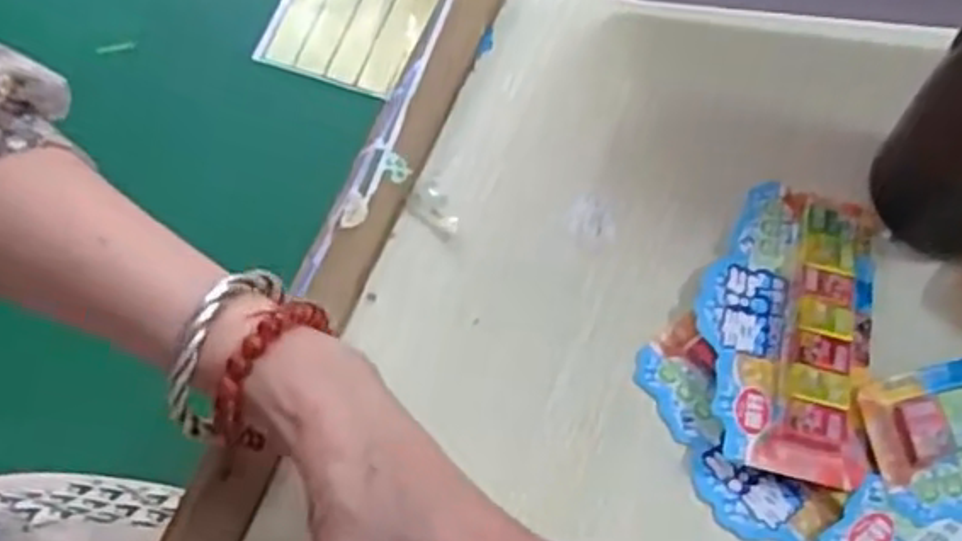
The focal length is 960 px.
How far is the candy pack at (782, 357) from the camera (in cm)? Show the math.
Opposite edges: (790, 189), (780, 478)
Actual span ≈ 12.7 cm
Apparent span = √((790 - 780)² + (478 - 189)²) = 289 px
Distance from the camera = focal length × actual span / apparent span = 960 × 12.7 / 289 = 42.2 cm
